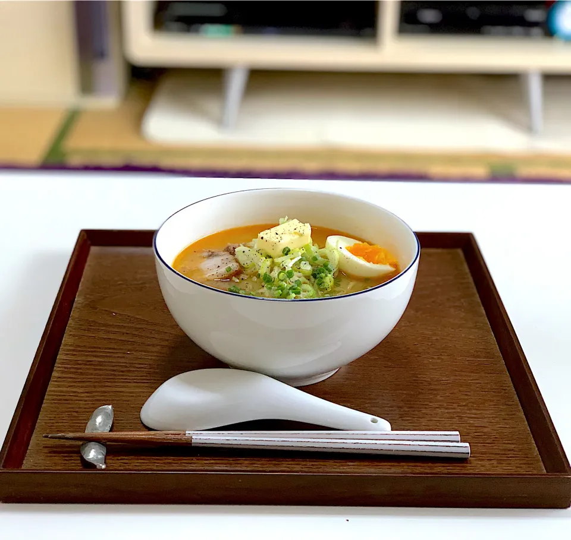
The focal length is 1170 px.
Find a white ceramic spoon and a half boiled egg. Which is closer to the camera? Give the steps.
White ceramic spoon: pixel (242, 403), depth ~ 64.9 cm
Half boiled egg: pixel (361, 257), depth ~ 72.4 cm
Depths: 64.9 < 72.4
Closer to the camera: white ceramic spoon
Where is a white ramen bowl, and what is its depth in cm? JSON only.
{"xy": [281, 321], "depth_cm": 63.3}
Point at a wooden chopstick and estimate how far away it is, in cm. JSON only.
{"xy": [282, 443], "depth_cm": 63.2}
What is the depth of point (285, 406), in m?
0.65
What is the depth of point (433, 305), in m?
0.79
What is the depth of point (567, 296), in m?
0.82
